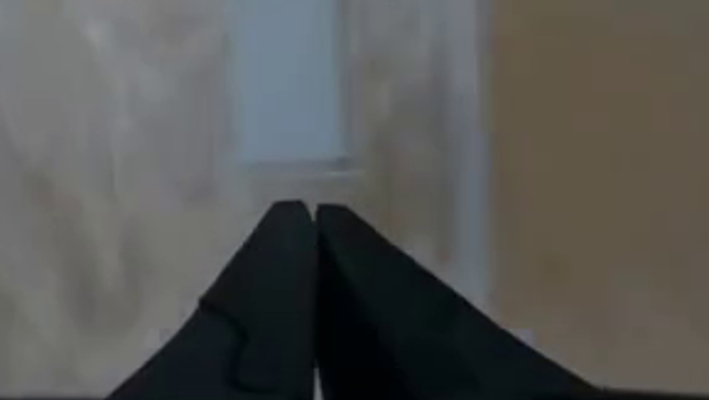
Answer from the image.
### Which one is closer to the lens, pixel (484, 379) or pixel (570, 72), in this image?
pixel (484, 379)

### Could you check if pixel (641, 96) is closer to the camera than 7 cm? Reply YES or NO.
NO

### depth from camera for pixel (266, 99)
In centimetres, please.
14.8

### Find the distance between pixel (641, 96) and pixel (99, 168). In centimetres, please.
10.0

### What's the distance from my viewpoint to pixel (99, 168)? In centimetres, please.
15.6

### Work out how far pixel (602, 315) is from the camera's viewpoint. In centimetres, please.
14.4

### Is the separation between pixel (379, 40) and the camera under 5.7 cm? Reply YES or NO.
NO

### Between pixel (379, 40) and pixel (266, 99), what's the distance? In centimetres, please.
2.4

